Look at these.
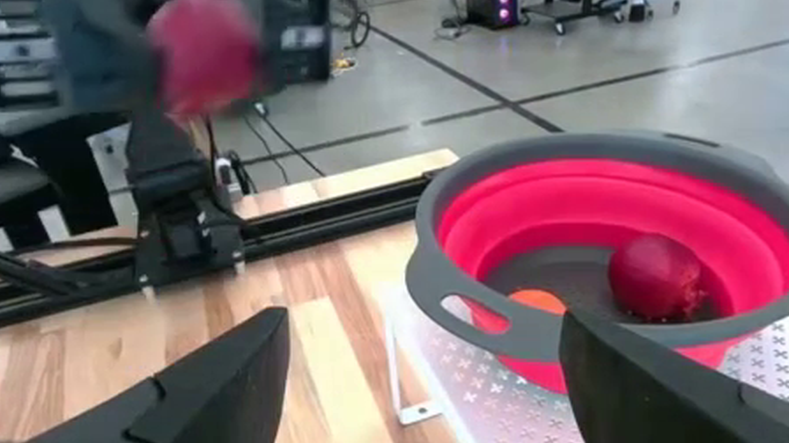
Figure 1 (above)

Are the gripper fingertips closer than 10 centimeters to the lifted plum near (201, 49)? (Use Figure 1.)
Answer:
nope
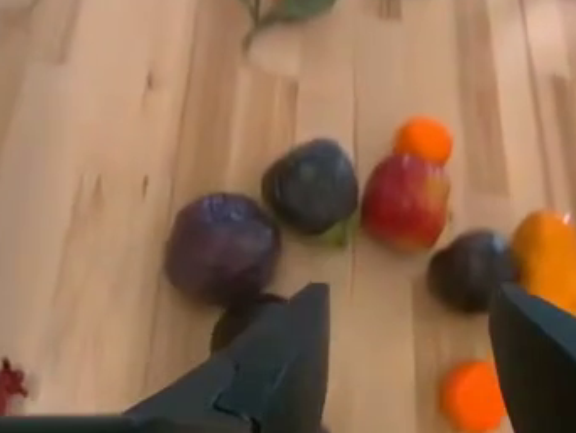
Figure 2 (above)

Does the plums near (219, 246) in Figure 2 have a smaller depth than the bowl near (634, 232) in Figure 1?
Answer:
yep
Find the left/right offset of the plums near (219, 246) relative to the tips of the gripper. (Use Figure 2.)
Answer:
left 8.8 centimeters
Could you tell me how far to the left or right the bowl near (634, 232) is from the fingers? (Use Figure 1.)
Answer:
right 16.3 centimeters
